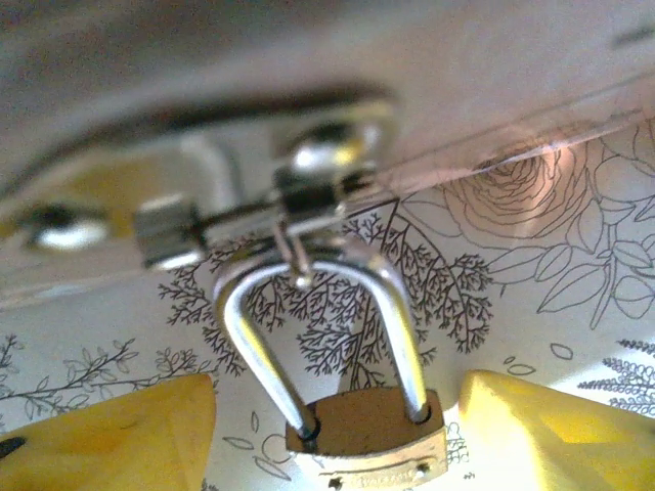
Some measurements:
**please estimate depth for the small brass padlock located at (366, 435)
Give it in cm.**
Estimated at 8.1 centimetres.

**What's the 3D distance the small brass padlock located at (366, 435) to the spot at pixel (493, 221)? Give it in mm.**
Around 56 millimetres, point to point.

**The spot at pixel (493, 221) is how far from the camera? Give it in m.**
The spot at pixel (493, 221) sits about 0.095 metres away.

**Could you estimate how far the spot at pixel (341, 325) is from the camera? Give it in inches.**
Around 3.8 inches.

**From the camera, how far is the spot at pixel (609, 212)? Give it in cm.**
It's about 9.2 centimetres away.

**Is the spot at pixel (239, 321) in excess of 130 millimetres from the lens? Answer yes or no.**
No

